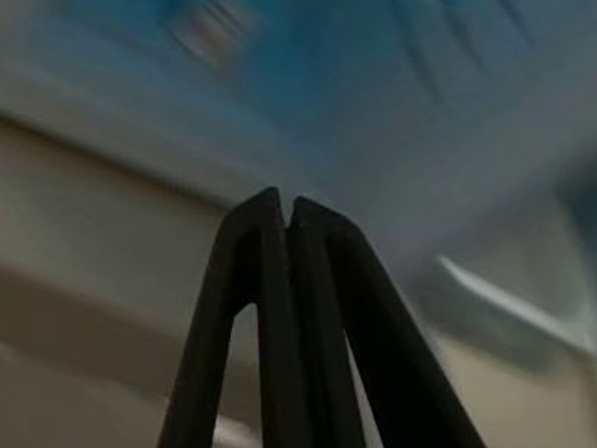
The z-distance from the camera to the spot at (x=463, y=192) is 28 inches.
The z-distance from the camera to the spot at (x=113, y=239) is 27 inches.
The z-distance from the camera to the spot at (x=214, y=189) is 30 inches.
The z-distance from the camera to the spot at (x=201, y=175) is 29 inches.
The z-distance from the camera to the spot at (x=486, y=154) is 28 inches.
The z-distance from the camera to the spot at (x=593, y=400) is 42 inches.
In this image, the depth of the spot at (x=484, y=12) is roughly 29 inches.
